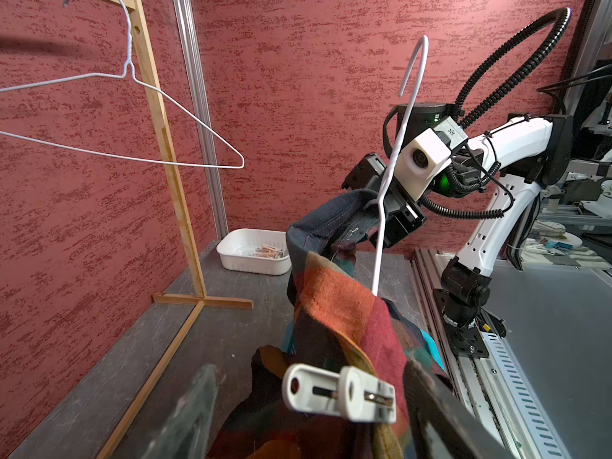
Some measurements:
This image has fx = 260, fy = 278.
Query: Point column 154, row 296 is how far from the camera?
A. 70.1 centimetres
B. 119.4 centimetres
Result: A
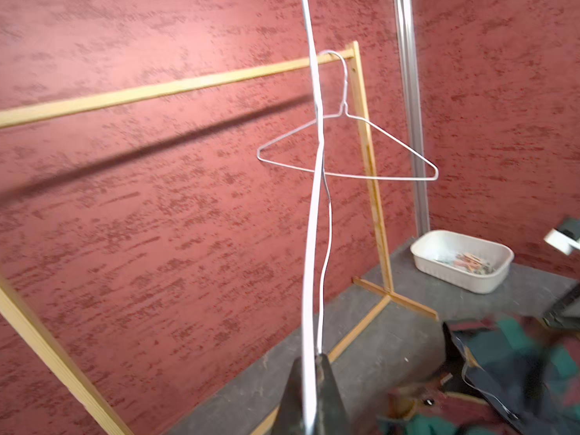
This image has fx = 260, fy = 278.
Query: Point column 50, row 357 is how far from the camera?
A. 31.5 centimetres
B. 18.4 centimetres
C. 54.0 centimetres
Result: A
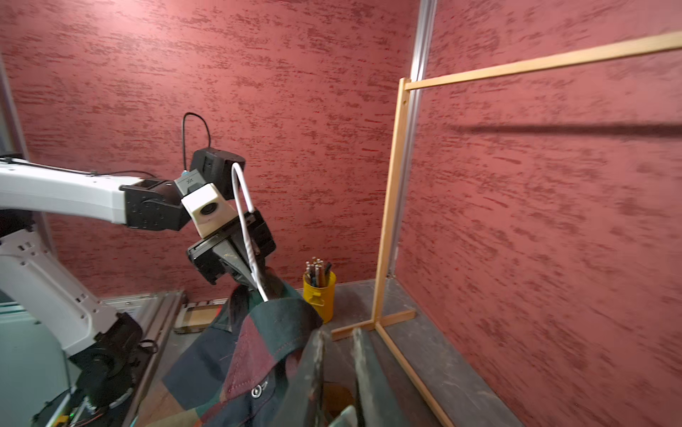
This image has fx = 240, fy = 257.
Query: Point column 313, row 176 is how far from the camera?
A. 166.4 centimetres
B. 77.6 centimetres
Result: B
